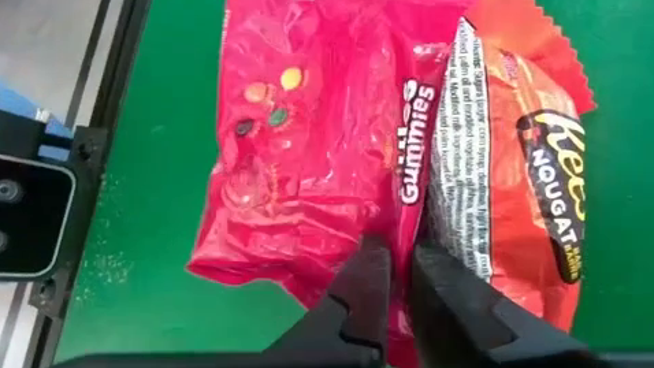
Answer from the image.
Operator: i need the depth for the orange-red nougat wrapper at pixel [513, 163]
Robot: 0.091 metres
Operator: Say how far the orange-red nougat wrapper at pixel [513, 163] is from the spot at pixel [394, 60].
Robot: 0.038 metres
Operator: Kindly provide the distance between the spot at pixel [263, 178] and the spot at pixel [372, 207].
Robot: 0.030 metres
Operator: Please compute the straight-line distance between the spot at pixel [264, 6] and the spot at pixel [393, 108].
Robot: 0.049 metres
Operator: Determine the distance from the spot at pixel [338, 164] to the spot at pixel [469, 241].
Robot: 0.036 metres
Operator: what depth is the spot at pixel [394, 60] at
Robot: 0.108 metres
